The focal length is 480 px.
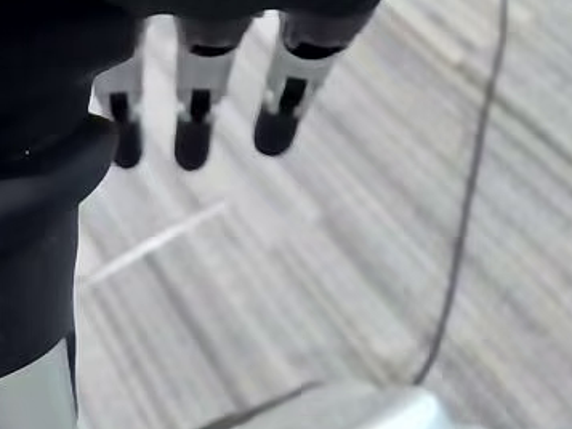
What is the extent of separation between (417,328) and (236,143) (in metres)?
0.305

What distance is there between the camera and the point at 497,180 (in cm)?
63.5

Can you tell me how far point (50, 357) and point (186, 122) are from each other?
117 mm

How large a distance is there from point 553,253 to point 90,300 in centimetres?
51.4

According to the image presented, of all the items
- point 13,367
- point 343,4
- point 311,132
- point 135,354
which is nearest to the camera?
point 13,367

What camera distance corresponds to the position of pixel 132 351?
0.507 metres

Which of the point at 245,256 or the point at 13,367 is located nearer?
the point at 13,367

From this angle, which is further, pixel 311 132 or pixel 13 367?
pixel 311 132

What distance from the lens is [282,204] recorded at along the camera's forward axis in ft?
1.979

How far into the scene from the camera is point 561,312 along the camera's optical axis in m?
0.567

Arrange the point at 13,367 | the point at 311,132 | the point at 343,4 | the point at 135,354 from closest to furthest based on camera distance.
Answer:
1. the point at 13,367
2. the point at 343,4
3. the point at 135,354
4. the point at 311,132

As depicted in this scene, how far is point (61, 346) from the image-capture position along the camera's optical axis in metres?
0.066

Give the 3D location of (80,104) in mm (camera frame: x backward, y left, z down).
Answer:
(-57, 25, -14)

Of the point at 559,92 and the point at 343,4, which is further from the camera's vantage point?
the point at 559,92

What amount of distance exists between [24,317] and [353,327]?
0.511 metres

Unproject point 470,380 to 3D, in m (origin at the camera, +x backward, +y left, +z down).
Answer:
(-0.531, -0.179, 0.166)

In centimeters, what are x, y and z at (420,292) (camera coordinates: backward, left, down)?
(-56.9, -14.2, 8.5)

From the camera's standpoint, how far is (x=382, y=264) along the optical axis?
0.579m

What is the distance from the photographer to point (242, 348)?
52.2cm

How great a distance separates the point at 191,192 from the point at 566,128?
45.8 cm

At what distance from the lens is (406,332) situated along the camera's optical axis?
0.548 metres

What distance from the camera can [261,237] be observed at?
58.1cm

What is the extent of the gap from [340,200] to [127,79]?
493 millimetres
